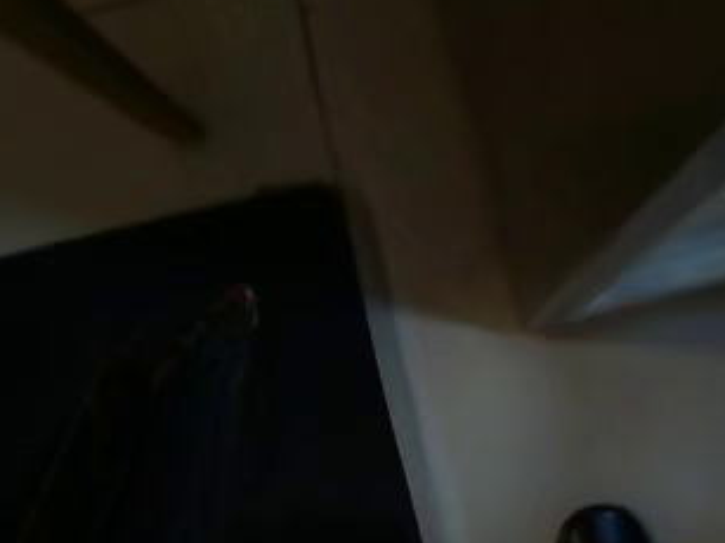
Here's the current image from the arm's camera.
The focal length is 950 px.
[INFO] 3D distance between point (197, 449) and the dark mat located at (20, 513): 0.8 in
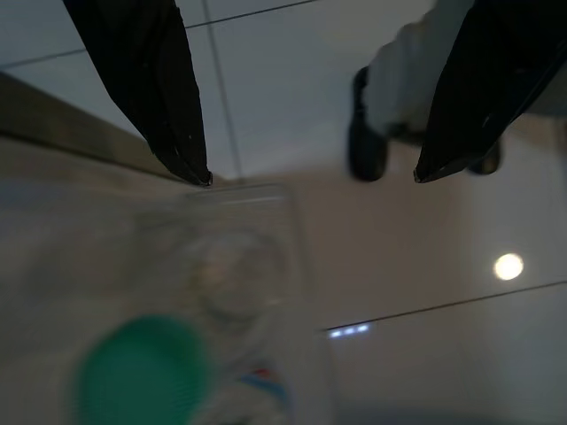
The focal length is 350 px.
[INFO] 3D distance between point (161, 145) and point (233, 148): 20.6 in
